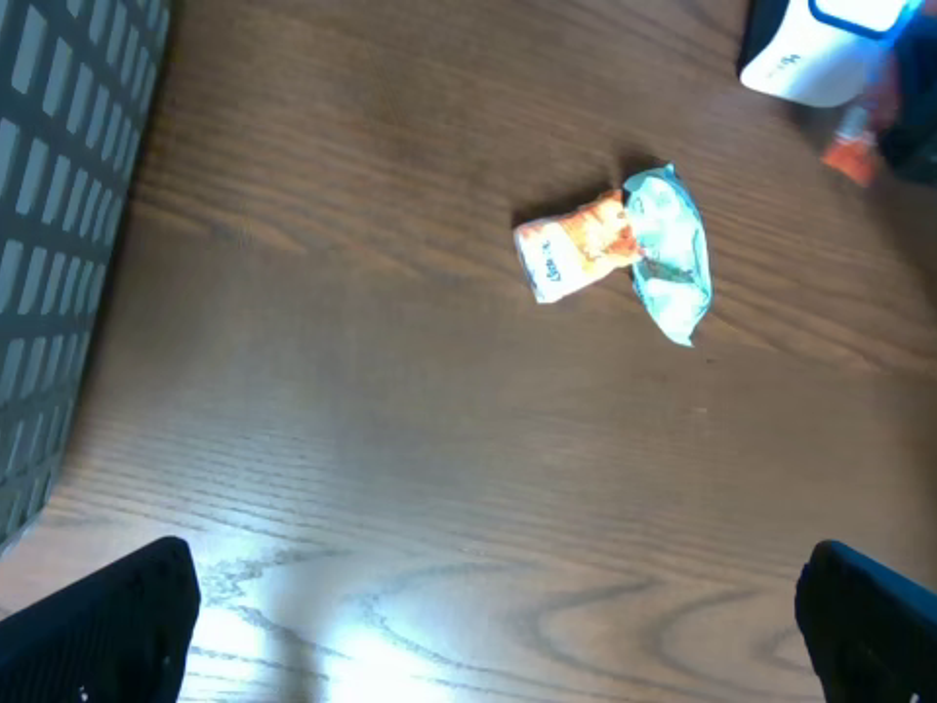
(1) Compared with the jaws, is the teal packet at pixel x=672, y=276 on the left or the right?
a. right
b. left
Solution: a
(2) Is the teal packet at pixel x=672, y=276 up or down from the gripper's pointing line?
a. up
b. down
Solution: b
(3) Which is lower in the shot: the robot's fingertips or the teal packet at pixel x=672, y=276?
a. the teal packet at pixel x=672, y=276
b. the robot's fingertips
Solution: b
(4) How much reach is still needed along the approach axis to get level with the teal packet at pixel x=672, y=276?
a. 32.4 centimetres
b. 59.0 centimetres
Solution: a
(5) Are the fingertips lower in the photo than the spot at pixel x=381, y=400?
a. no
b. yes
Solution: b
